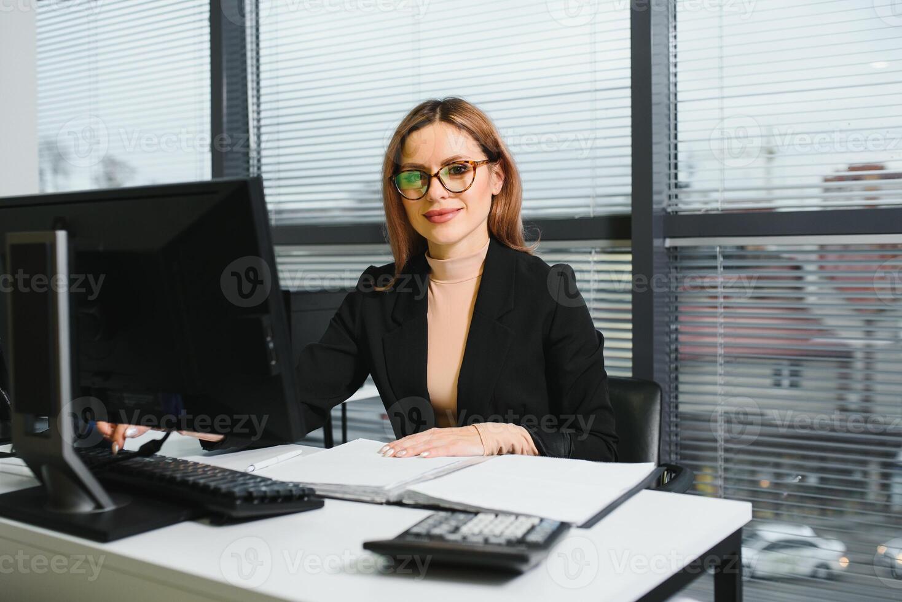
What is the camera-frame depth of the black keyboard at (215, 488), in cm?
105.6
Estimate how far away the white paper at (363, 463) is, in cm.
121.1
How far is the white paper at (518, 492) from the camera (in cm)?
106.2
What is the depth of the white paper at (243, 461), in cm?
137.6
